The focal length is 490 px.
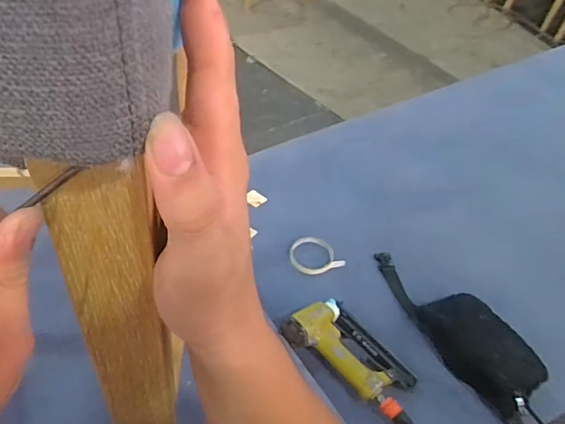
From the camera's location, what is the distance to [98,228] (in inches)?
7.65

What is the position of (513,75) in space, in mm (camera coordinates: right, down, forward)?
(599, -362, 1481)

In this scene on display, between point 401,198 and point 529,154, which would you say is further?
point 529,154

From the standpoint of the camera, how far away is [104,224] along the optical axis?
19.3 centimetres

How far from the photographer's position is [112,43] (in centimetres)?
13.0

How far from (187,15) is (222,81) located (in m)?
0.03

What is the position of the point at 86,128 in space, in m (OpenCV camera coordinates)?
(-0.061, -0.026, 0.145)

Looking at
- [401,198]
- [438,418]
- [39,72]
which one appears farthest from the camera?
[401,198]

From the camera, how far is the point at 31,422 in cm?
63.1

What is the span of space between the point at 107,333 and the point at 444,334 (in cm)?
73.2

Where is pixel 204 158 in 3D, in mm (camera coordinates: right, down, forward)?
(-34, -22, 206)

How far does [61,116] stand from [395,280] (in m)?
0.90

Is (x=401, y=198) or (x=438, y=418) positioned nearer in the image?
(x=438, y=418)

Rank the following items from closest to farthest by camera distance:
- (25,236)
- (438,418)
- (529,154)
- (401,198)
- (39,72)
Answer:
(39,72) < (25,236) < (438,418) < (401,198) < (529,154)

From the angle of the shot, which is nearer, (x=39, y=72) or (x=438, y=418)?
(x=39, y=72)

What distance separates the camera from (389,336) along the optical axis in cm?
88.9

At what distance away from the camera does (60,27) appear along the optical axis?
12.0 cm

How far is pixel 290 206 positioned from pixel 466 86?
2.581 feet

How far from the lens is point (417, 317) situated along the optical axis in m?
0.93

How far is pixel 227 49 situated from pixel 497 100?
1464mm

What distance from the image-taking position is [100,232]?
0.20m

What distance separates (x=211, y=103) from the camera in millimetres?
202

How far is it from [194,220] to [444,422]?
77.0 cm
